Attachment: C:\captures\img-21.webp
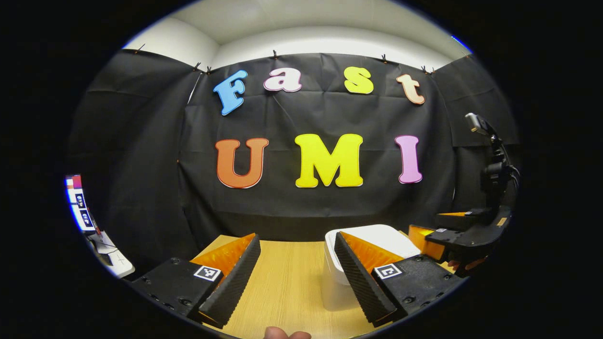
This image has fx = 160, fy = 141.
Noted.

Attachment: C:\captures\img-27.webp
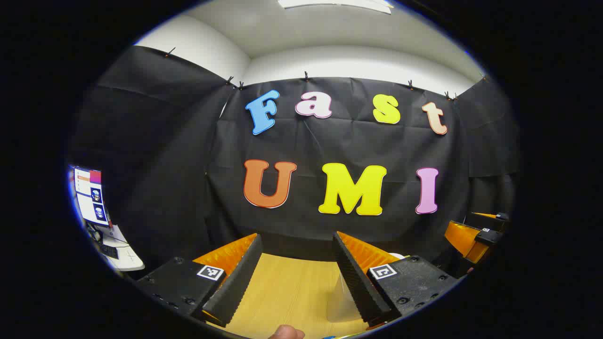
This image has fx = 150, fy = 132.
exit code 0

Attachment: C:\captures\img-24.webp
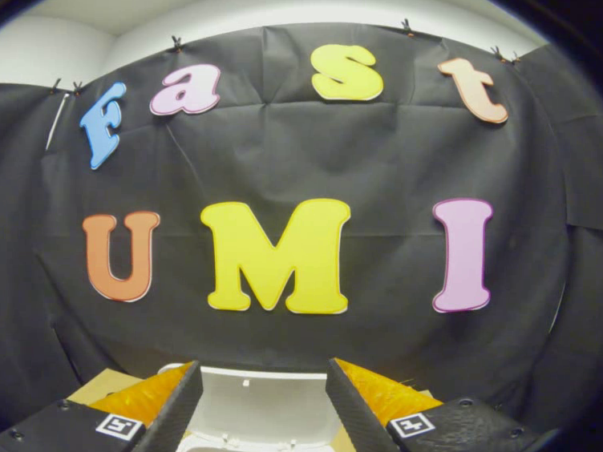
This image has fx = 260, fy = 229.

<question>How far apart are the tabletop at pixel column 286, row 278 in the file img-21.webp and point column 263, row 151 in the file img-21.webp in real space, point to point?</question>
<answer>distance from the tabletop at pixel column 286, row 278 in the file img-21.webp to point column 263, row 151 in the file img-21.webp is roughly 65.1 cm</answer>
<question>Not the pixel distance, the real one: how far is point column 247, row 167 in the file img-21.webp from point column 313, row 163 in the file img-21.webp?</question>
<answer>Straight-line distance, point column 247, row 167 in the file img-21.webp to point column 313, row 163 in the file img-21.webp: 32.8 cm.</answer>
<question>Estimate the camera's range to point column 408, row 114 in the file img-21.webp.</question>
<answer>Point column 408, row 114 in the file img-21.webp has a depth from the camera of 66.6 cm.</answer>
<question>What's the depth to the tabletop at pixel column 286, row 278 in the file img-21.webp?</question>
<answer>Looking through the camera, the tabletop at pixel column 286, row 278 in the file img-21.webp is about 42.8 cm away.</answer>
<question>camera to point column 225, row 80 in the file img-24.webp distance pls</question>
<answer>Point column 225, row 80 in the file img-24.webp appears at a camera distance of 61.3 cm.</answer>
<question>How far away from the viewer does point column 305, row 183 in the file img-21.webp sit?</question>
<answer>Point column 305, row 183 in the file img-21.webp is at a depth of 73.2 cm.</answer>
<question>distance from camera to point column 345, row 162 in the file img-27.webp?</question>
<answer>Point column 345, row 162 in the file img-27.webp sits 73.7 cm from the camera.</answer>
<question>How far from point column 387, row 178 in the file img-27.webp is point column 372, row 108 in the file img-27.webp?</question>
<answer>distance from point column 372, row 108 in the file img-27.webp to point column 387, row 178 in the file img-27.webp is roughly 47.7 cm</answer>
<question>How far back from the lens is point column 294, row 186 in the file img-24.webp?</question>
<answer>Point column 294, row 186 in the file img-24.webp is at a depth of 58.3 cm.</answer>
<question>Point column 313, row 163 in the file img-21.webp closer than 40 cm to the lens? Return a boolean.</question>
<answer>False</answer>
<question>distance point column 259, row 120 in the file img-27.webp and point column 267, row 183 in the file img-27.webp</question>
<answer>The vector from point column 259, row 120 in the file img-27.webp to point column 267, row 183 in the file img-27.webp has a length of 40.8 cm.</answer>
